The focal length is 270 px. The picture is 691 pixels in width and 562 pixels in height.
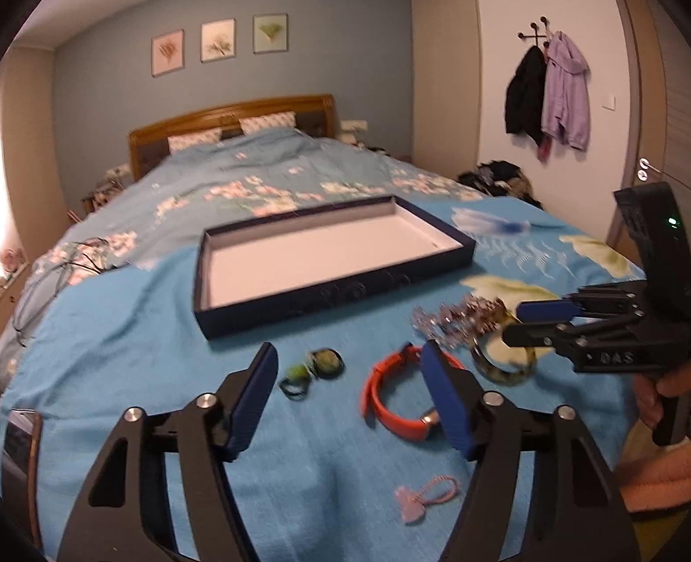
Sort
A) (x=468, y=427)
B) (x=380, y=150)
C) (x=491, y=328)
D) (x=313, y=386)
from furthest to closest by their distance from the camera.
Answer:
1. (x=380, y=150)
2. (x=491, y=328)
3. (x=313, y=386)
4. (x=468, y=427)

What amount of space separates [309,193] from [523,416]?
0.855 metres

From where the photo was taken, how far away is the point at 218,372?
185 mm

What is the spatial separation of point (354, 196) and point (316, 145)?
1.208 meters

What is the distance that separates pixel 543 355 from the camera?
0.596 ft

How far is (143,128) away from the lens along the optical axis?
1.531 meters

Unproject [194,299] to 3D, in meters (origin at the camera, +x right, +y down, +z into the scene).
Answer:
(-0.130, 0.016, 0.209)

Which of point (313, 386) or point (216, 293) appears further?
point (216, 293)

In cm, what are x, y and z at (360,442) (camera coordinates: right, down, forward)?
(0.9, 9.7, 14.4)

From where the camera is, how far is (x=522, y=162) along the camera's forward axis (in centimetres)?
141.7

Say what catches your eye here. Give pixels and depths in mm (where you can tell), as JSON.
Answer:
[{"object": "shallow dark blue box", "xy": [332, 295], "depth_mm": 241}, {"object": "mottled bangle", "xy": [500, 375]}, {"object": "phone", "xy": [17, 438]}, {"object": "red watch band", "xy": [390, 402]}, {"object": "pink hair tie", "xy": [428, 496]}, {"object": "green hair tie", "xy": [316, 371]}]

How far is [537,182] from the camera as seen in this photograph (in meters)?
1.362

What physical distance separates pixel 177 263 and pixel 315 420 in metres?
0.284

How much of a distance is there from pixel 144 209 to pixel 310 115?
5.505ft

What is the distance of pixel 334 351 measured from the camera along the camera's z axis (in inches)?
7.72

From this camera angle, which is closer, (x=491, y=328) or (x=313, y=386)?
(x=313, y=386)

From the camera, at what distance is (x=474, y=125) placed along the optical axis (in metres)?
1.692

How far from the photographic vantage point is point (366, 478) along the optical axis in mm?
123
